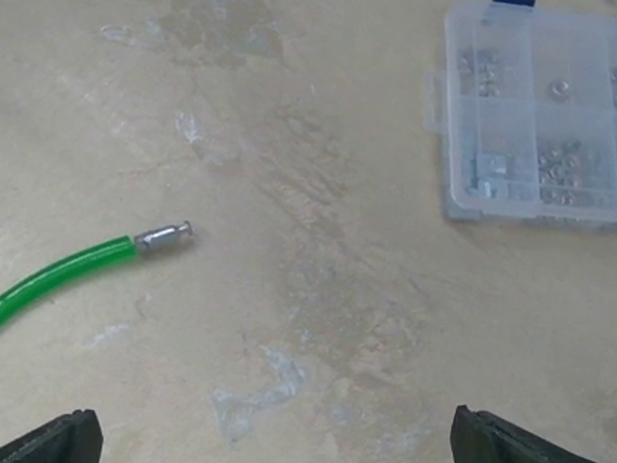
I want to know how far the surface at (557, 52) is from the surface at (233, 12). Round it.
0.21 m
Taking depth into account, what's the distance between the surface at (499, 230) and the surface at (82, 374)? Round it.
0.26 m
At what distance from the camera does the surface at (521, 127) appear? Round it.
0.39 m
